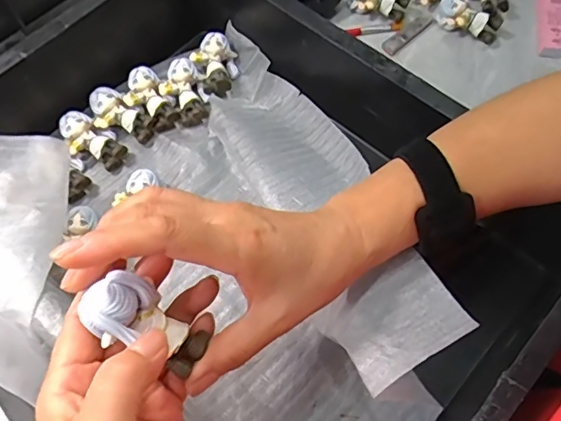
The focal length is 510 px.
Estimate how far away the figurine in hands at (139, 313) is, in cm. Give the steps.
Endpoints: (90, 286), (191, 373)
Real span ≈ 6.4 cm
Apparent span = √((191 - 90)² + (373 - 286)²) = 133 px
Depth = focal length × real span / apparent span = 510 × 6.4 / 133 = 24.5 cm
